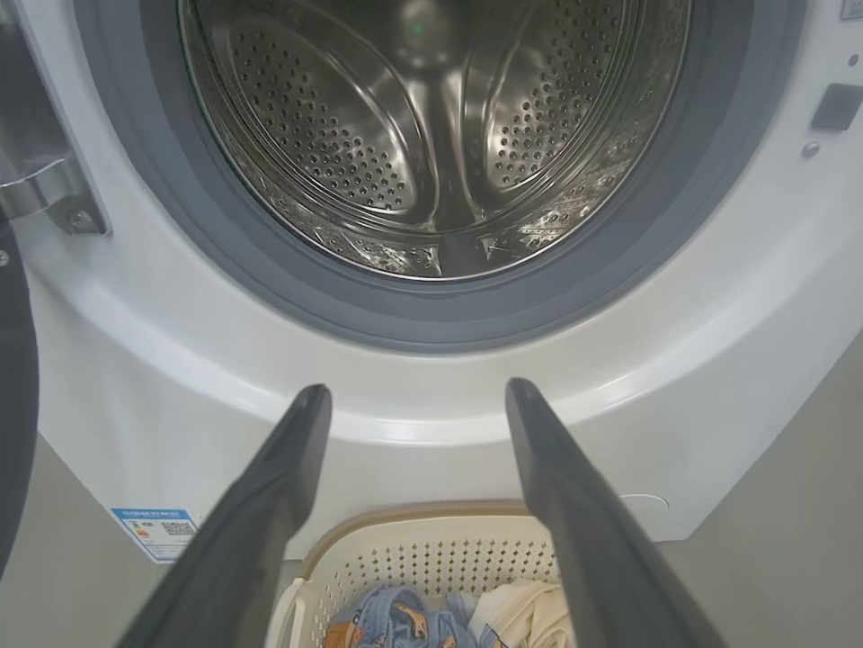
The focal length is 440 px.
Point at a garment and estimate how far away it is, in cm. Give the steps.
Position in the image: (389, 622)
Endpoints: (333, 616), (453, 616)
Size in the image = 453 − 333 = 120 px
Physical size ≈ 10.5 cm
Depth = focal length × physical size ÷ size in the image = 440 × 10.5 ÷ 120 = 38.5 cm
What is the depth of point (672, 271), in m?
0.274
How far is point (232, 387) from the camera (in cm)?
29.7
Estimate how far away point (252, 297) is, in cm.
26.6
